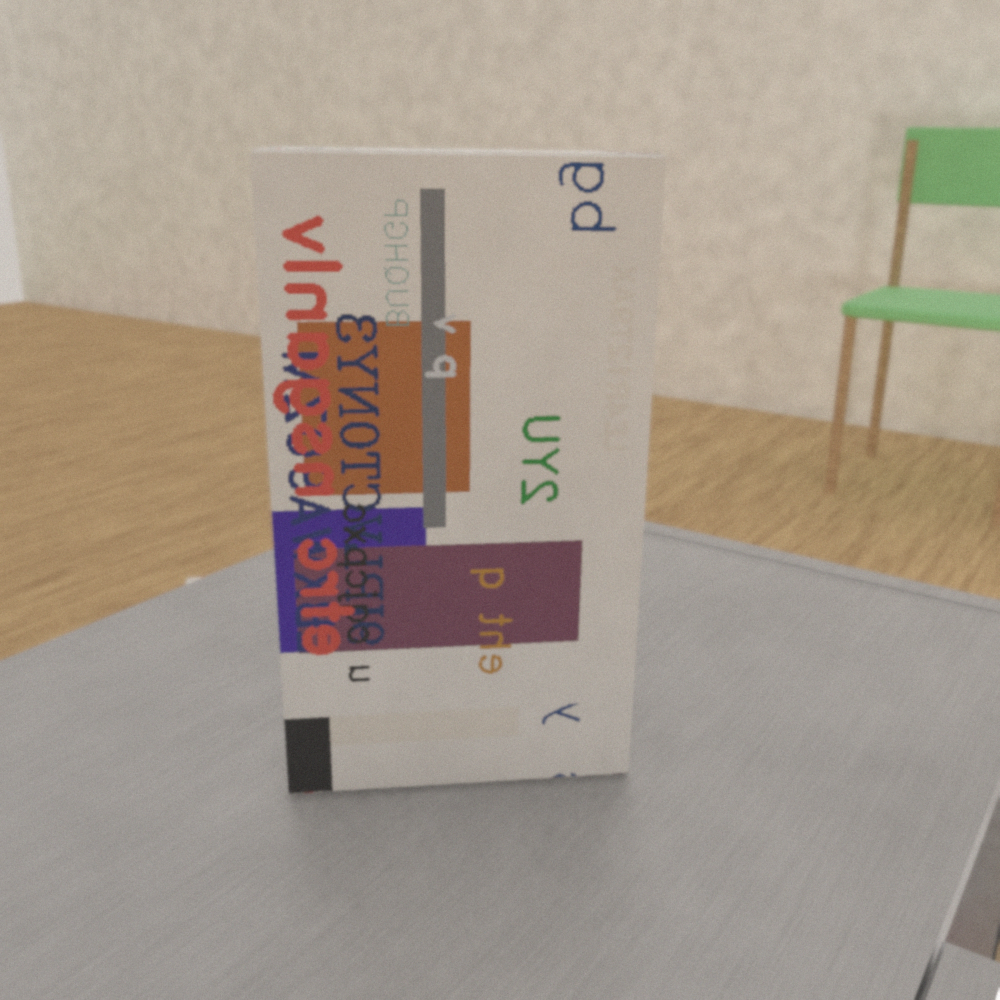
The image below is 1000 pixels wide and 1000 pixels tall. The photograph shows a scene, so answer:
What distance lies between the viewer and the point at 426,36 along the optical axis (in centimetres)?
365.5

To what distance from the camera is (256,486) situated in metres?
2.55

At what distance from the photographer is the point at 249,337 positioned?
445.0 centimetres

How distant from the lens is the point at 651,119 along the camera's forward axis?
10.808ft

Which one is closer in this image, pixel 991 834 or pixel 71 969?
pixel 71 969

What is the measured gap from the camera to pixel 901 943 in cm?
23.0

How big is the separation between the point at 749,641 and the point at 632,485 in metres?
0.13

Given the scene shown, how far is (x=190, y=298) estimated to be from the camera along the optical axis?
4.66 metres

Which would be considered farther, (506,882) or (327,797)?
(327,797)

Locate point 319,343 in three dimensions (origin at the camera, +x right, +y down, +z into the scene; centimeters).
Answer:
(-4.1, -3.6, 24.1)

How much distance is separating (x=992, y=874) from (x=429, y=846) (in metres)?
0.28

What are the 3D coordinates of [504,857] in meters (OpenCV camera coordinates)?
(0.001, 0.087, 0.256)

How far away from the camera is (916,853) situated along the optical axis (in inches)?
10.21

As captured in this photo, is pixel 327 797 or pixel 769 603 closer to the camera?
pixel 327 797

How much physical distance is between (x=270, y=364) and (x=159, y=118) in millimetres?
4729

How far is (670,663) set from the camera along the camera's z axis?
35.2 centimetres

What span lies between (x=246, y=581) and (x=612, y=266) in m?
0.23
